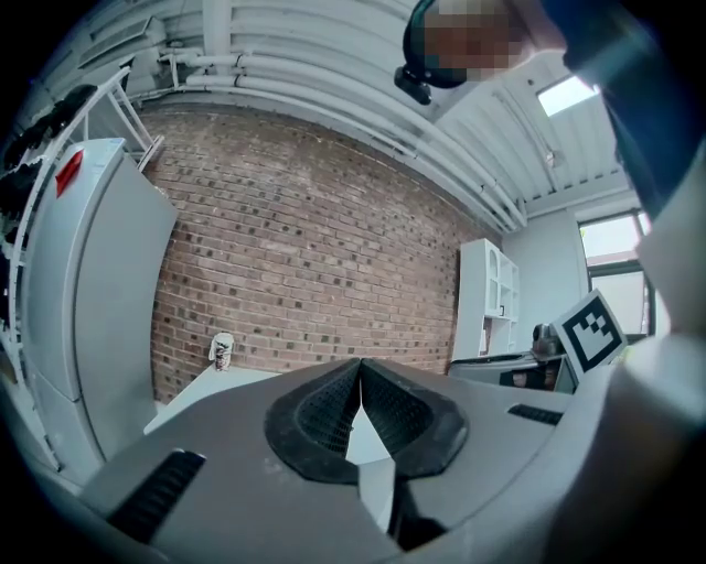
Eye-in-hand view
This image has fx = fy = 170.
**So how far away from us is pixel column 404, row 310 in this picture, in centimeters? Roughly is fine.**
About 115 centimeters

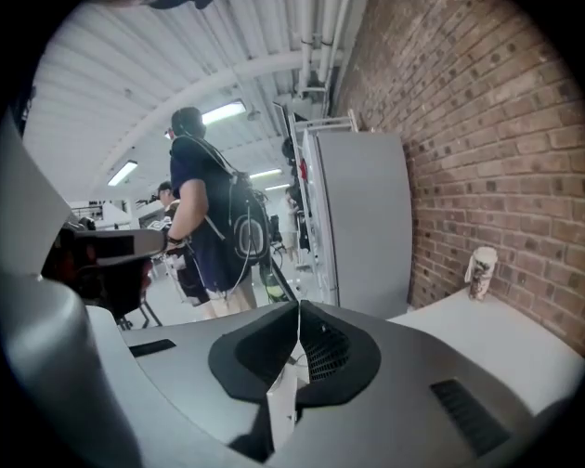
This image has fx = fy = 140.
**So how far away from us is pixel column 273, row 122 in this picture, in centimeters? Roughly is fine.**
About 217 centimeters

